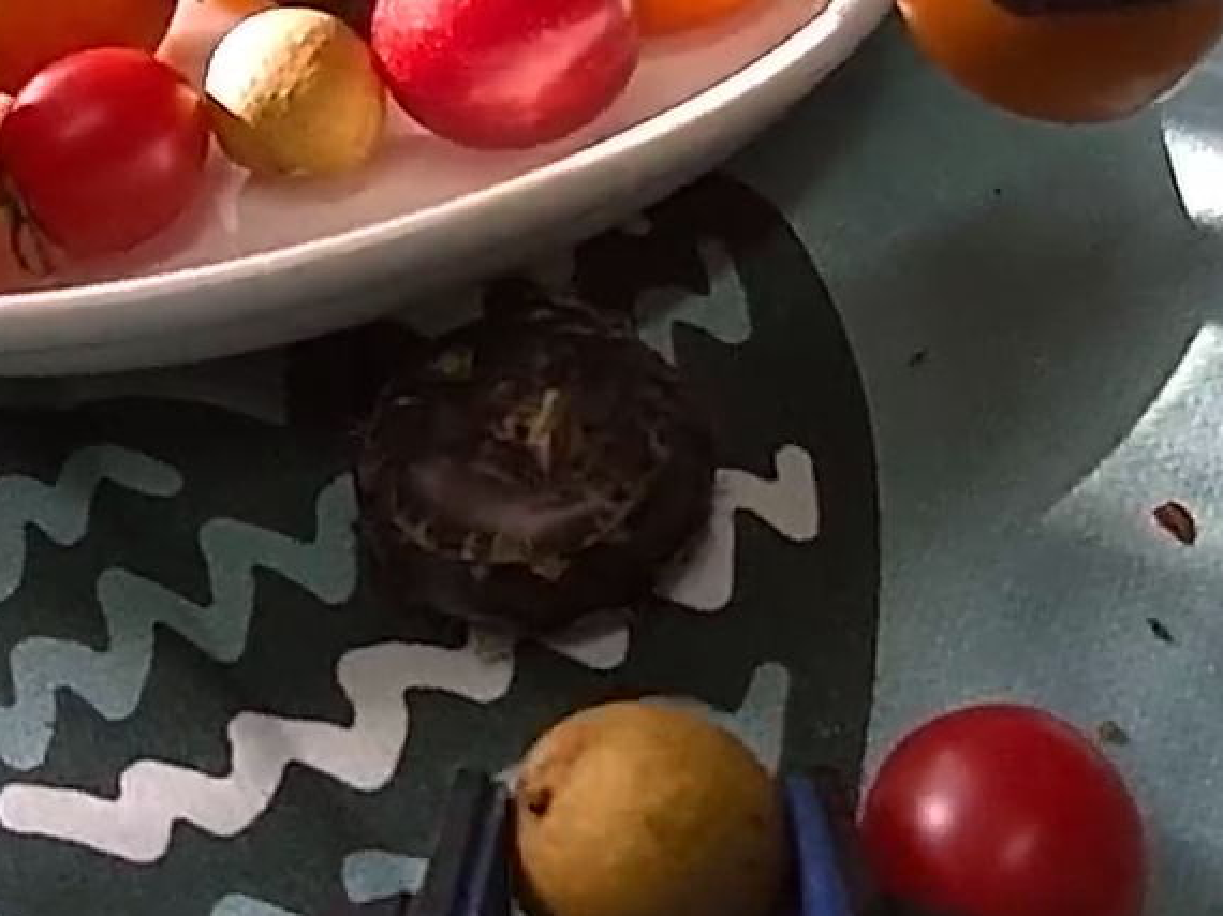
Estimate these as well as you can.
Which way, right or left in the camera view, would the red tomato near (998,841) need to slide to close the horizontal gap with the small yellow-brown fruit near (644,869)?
left
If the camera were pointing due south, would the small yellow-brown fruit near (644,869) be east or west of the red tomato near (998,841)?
east
